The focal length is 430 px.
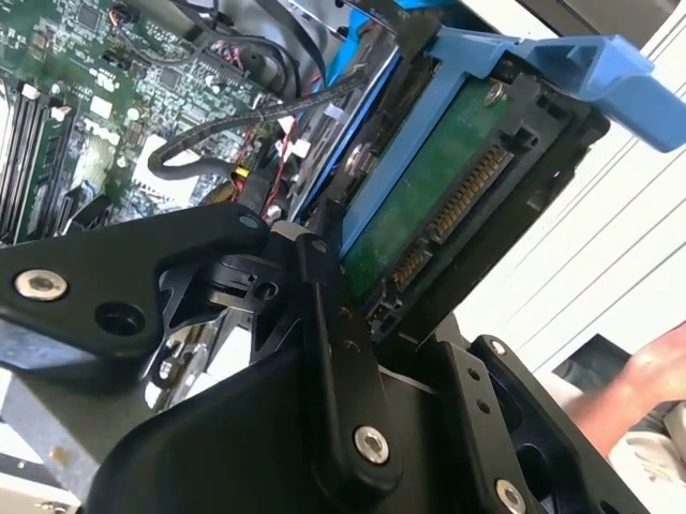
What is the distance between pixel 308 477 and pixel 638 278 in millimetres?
456

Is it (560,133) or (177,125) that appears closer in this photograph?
(560,133)

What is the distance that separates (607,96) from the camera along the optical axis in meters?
0.075

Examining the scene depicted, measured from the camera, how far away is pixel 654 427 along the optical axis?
0.747 metres

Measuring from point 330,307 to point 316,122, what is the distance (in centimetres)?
18.5

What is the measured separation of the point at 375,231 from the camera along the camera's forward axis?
0.123 meters

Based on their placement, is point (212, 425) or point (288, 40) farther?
point (288, 40)

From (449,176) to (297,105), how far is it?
0.117 metres

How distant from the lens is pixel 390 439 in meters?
0.068

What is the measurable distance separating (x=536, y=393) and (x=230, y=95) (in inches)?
11.05

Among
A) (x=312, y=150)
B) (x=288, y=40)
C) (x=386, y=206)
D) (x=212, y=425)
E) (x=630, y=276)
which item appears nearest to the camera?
(x=212, y=425)

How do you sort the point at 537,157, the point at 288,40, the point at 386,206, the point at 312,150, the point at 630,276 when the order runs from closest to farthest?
1. the point at 537,157
2. the point at 386,206
3. the point at 312,150
4. the point at 288,40
5. the point at 630,276

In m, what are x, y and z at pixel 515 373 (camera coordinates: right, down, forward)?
(0.045, 0.031, 0.109)

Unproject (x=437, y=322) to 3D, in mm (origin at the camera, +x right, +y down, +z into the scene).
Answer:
(24, 17, 108)

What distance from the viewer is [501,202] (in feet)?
0.299

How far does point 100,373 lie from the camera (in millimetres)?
64

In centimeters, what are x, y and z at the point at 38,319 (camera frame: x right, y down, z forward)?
(-4.4, 0.9, 6.1)

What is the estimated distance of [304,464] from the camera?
66 millimetres

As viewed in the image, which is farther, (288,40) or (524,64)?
(288,40)

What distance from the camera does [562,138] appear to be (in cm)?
8.4

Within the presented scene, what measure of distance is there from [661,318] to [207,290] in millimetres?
668

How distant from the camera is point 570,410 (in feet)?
2.176

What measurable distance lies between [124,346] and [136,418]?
1.2cm
